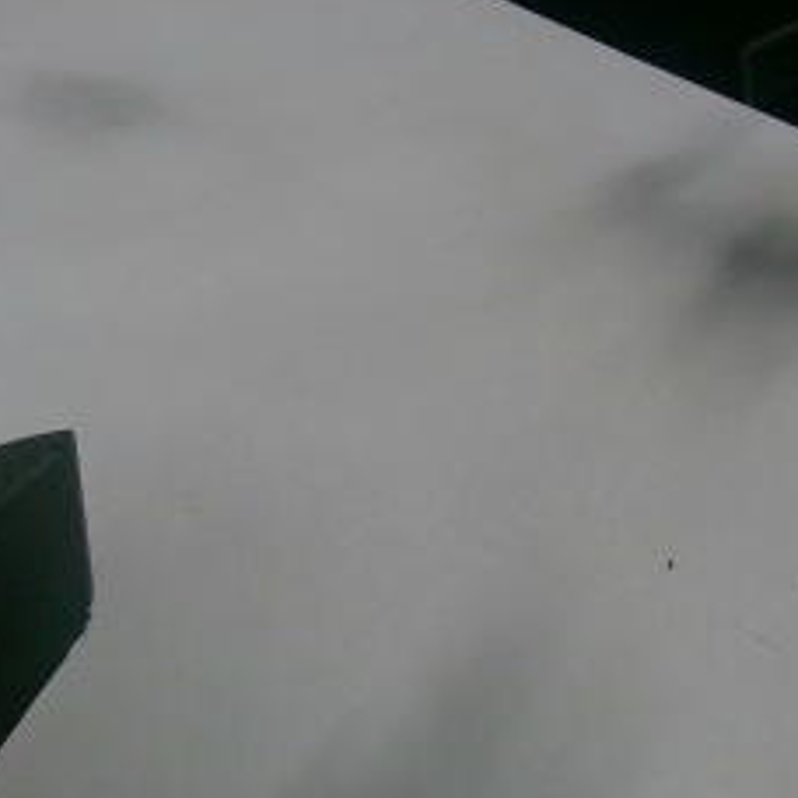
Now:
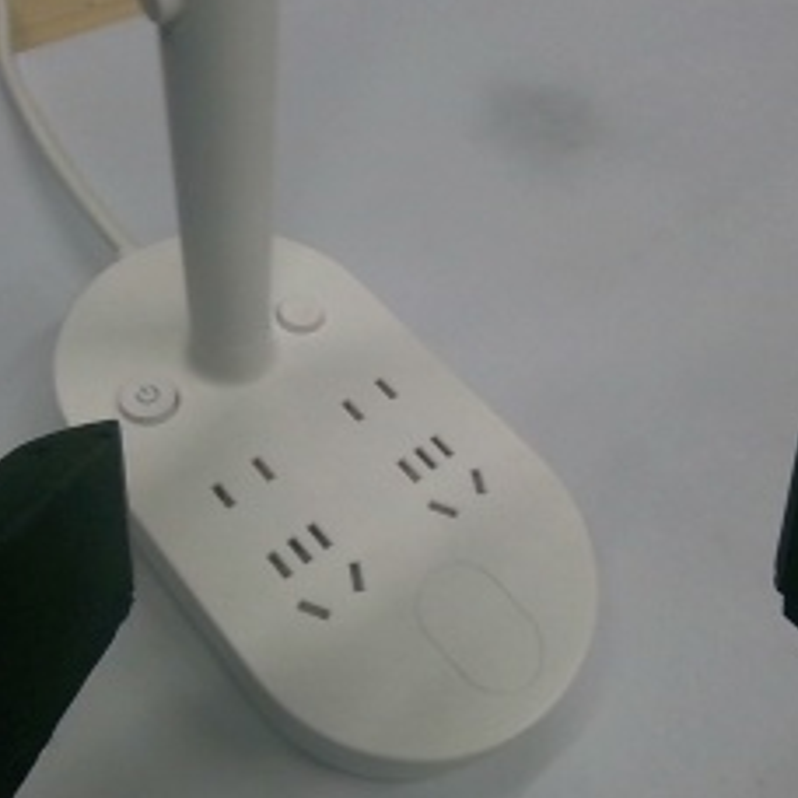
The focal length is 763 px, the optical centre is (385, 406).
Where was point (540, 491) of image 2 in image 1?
out of view
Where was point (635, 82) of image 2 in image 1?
[214, 83]
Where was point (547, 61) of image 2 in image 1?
[115, 61]
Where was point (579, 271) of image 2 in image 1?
[87, 232]
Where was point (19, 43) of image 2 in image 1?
out of view
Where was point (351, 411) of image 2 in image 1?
out of view
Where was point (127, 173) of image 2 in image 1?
out of view
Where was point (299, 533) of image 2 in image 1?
out of view
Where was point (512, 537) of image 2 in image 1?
out of view
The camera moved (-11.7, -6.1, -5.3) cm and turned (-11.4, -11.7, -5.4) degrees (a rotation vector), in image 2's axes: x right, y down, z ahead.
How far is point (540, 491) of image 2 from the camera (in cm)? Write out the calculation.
Match in image 1: out of view, so can't triangulate
Depth by eye ≈ 21.2 cm
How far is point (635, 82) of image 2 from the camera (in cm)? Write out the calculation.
Match in image 1: (214, 83)
Lens distortion: small
Corrected for the turn = (214, 83) rotated by (11.4, 11.7, 5.4) degrees = (404, -115)
Parallax in x = 404 - 635 = -231 px
Pixels from centre = 404 - 385 = 19 px
Depth = (focal length * move right - pixels from centre * move ahead) / parallax = (763 * (-11.7) - 19 * (-5.3)) / (-231) = (-8927.1 - (-100.7)) / (-231) = -8826.4 / (-231) = 38.2 cm
